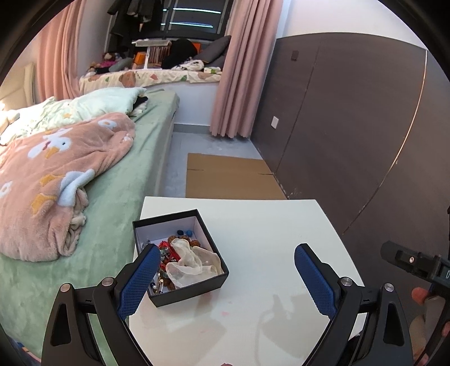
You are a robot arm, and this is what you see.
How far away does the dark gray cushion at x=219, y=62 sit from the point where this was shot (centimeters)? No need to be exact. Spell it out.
One hundred thirty-five centimetres.
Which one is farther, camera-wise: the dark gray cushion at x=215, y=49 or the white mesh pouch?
The dark gray cushion.
